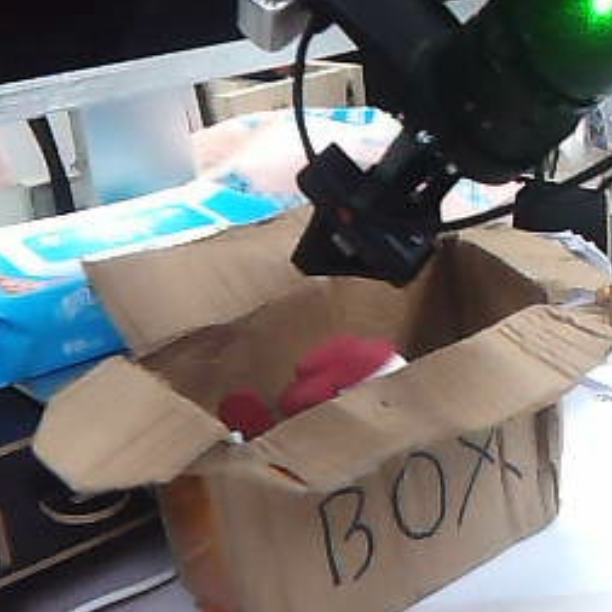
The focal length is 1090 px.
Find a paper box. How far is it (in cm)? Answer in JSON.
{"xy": [315, 528], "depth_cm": 49.9}
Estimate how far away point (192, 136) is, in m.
0.759
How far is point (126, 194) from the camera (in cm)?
69.9
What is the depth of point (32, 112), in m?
0.547
